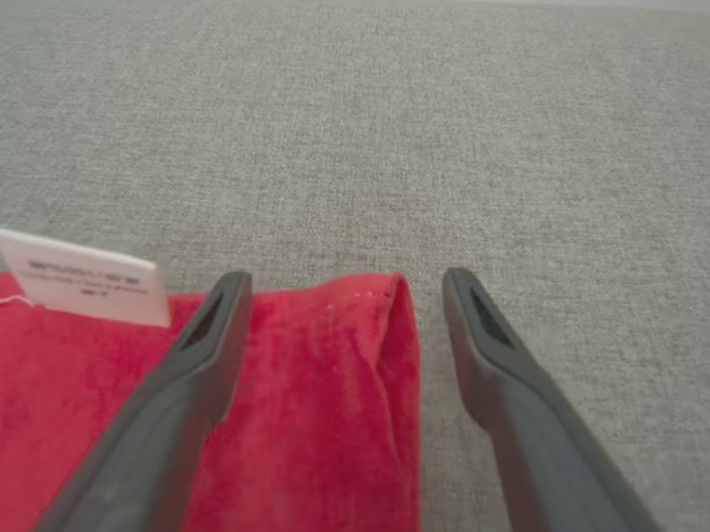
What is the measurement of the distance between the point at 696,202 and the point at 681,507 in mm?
95

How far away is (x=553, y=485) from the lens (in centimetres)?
6.3

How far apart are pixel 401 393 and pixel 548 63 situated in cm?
15.4

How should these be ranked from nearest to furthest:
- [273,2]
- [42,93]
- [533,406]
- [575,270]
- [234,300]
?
[533,406], [234,300], [575,270], [42,93], [273,2]

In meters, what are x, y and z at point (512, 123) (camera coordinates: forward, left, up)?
(0.165, -0.055, 0.050)

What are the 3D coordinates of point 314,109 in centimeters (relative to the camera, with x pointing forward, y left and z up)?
(16.8, 1.4, 5.5)

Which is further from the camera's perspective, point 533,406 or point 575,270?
point 575,270

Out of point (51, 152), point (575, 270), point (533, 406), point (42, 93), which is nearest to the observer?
point (533, 406)

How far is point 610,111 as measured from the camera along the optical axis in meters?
0.172

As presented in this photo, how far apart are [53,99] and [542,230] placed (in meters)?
0.173

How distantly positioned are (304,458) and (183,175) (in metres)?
0.094

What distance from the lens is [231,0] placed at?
22.4 cm

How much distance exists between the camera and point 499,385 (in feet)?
0.258

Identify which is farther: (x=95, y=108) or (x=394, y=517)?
(x=95, y=108)

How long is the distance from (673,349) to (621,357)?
1.5 cm

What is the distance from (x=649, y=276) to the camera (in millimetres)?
129

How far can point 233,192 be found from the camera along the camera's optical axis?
0.470 feet

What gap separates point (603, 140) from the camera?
16.2 centimetres

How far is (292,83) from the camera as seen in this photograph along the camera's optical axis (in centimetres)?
17.7

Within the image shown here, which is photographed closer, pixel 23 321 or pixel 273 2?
pixel 23 321

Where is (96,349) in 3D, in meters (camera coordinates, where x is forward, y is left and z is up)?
(0.112, 0.061, -0.020)

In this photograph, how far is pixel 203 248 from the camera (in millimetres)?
131
